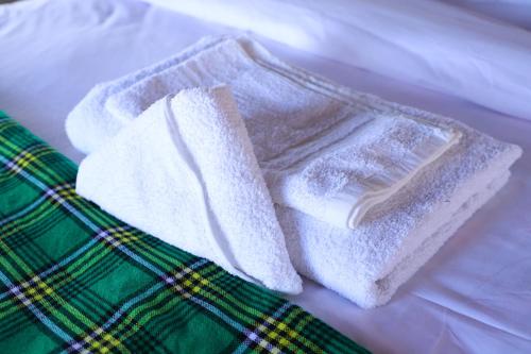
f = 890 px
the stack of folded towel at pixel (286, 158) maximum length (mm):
375
